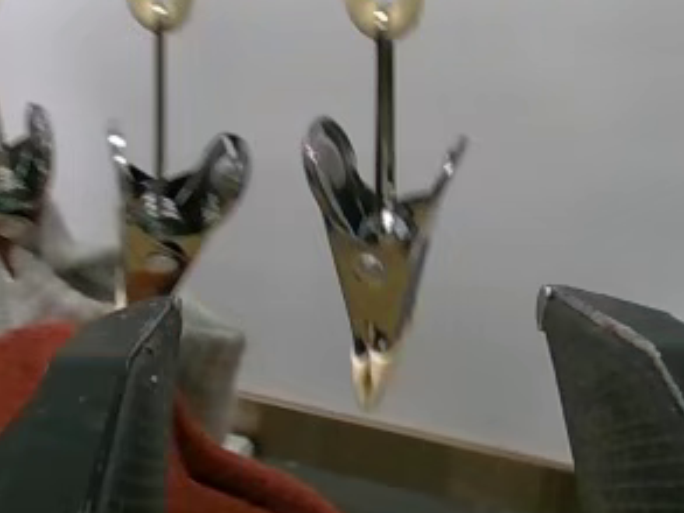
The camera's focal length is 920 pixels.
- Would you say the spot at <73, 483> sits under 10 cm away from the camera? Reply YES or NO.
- YES
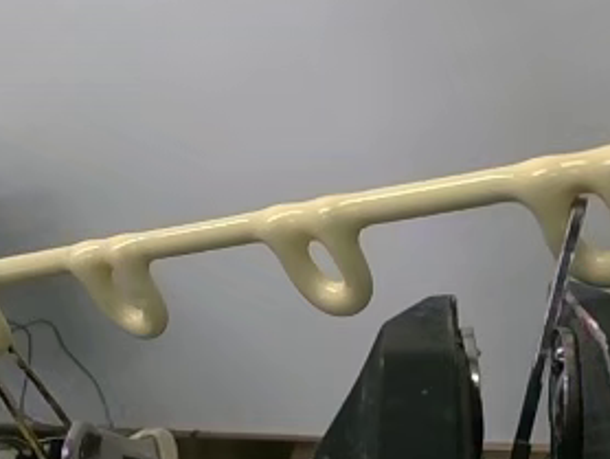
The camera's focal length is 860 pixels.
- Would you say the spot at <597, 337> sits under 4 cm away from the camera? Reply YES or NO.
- NO
